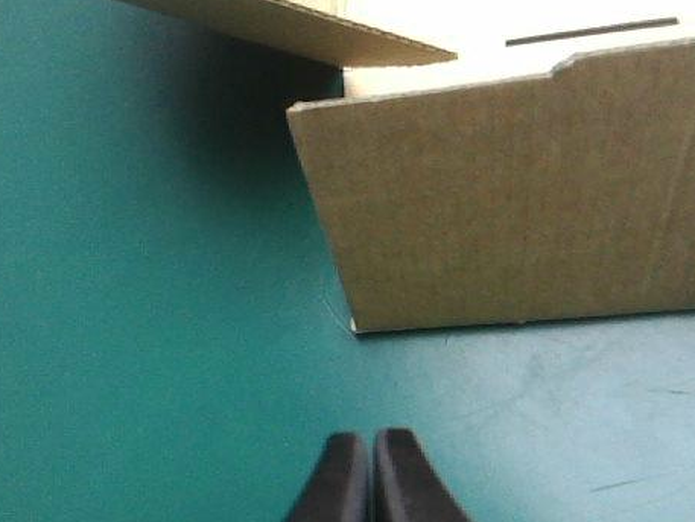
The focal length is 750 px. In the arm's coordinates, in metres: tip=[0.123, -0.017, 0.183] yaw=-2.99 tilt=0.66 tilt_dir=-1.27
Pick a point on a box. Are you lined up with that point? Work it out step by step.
Box: at (578, 140)
Where the gripper would land if lowered vertically: (414, 497)
Gap right in the picture: about 0.045 m
Gap up in the picture: about 0.074 m
Picture right, in the arm's axes = (cos(yaw), sin(yaw)) = (cos(-2.99), sin(-2.99)) = (-0.989, -0.151)
Picture up, in the arm's axes = (-sin(yaw), cos(yaw)) = (0.151, -0.989)
Move = gap right * picture right + gap up * picture up = 0.045 * (-0.989, -0.151) + 0.074 * (0.151, -0.989) = (-0.033, -0.080) m
Target = tip + move = (0.123, -0.017) + (-0.033, -0.080) = (0.090, -0.097) m
Distance to move = sqrt((-0.033)^2 + (-0.080)^2) = 0.087 m
Lined up (within 0.02 m)? 0.087 >= 0.02, so no
